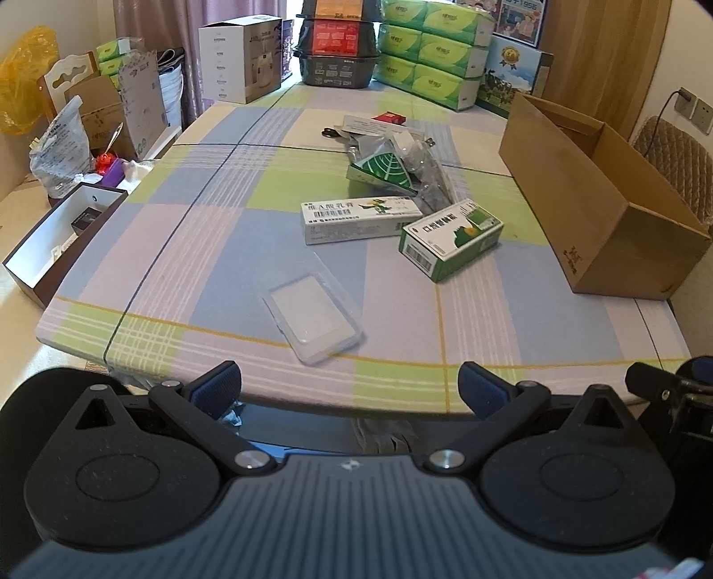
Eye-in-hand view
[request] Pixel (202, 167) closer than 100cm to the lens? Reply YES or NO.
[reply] YES
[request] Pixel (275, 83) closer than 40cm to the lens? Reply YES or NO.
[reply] NO
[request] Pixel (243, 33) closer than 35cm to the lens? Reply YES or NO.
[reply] NO
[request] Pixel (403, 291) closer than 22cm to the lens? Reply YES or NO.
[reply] NO
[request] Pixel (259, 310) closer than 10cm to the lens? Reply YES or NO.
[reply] NO
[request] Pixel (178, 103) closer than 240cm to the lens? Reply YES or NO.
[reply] YES
